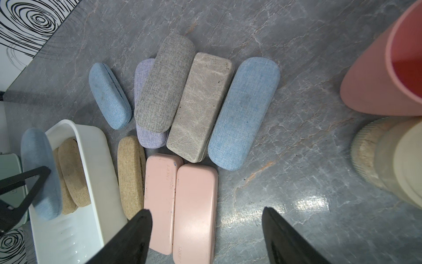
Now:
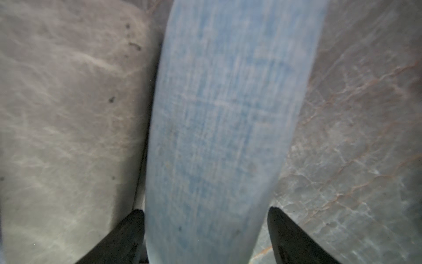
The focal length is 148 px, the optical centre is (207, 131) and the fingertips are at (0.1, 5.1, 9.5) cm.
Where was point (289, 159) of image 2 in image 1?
[276, 117]
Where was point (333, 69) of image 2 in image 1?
[294, 80]
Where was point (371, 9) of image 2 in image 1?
[307, 61]
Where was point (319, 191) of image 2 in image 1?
[291, 135]
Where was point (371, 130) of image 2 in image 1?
[314, 107]
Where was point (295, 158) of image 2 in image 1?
[279, 117]
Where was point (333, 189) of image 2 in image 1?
[298, 135]
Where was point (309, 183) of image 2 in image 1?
[285, 130]
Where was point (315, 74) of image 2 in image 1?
[286, 82]
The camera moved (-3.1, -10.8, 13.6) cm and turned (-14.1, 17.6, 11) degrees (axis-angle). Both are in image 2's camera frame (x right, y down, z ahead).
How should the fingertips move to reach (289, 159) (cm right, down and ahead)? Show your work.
Match in image 1: (276, 117)
Lens distortion: small
With the camera's turn undone = (276, 117) rotated by (14.1, -17.6, -11) degrees = (222, 73)
Parallax in y = 73 − 159 = -86 px
Pixels from centre = 73 − 131 = -58 px
Depth = (focal length × move down − pixels from centre × move ahead) / parallax = (148 × (-10.8) − (-58) × 13.6) / (-86) = (-1598.4 − (-788.8)) / (-86) = -809.6 / (-86) = 9.4 cm
Right of the camera = (x − centre x) × depth / focal length = (289 − 207) × 9.4 / 148 = 5.2 cm
Down from the camera = (y − centre y) × depth / focal length = (159 − 131) × 9.4 / 148 = 1.8 cm
From the fingertips = (right, down, depth) − fingertips = (5.2, 1.8, 9.4) − (0.1, 5.1, 9.5) = (5.1, -3.3, -0.1) cm
Between the fingers? no
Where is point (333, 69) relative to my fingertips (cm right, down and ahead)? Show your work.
Match in image 1: (294, 80)
Lens distortion: small
With the camera's turn undone = (294, 80) rotated by (14.1, -17.6, -11) degrees = (234, 31)
Parallax in x = 234 − 333 = -99 px
Pixels from centre = 234 − 207 = 27 px
Depth = (focal length × move right − pixels from centre × move ahead) / parallax = (148 × (-3.1) − 27 × 13.6) / (-99) = (-458.8 − 367.2) / (-99) = -826 / (-99) = 8.3 cm
Right of the camera ≈ 7.1 cm
Down from the camera ≈ -3.3 cm
From the fingertips = (right, down, depth) − fingertips = (7.1, -3.3, 8.3) − (0.1, 5.1, 9.5) = (7.0, -8.4, -1.2) cm
Between the fingers? no
